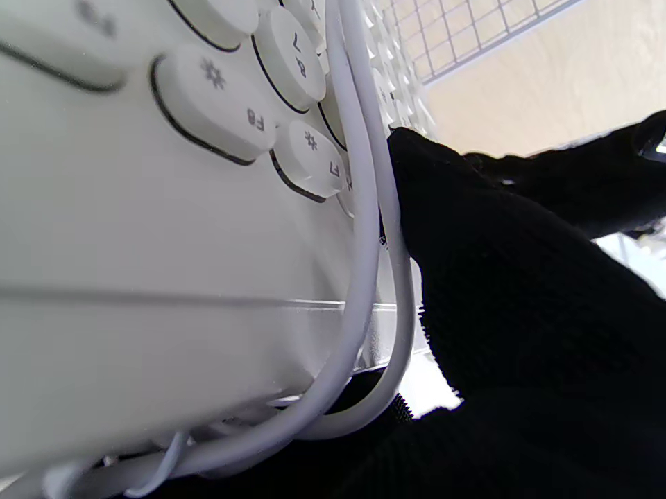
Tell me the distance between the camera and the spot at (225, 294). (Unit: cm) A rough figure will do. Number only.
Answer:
7
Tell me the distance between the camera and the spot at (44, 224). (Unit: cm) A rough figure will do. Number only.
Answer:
5
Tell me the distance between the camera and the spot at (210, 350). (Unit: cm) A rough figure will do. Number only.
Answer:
6
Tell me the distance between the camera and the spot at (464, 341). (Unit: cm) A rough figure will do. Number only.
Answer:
7
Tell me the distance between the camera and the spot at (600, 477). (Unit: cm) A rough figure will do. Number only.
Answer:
5
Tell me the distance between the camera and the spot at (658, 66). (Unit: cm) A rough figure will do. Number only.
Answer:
59
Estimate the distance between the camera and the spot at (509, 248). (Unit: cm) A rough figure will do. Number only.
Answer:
7
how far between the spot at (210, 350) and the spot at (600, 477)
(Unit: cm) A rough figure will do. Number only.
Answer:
6
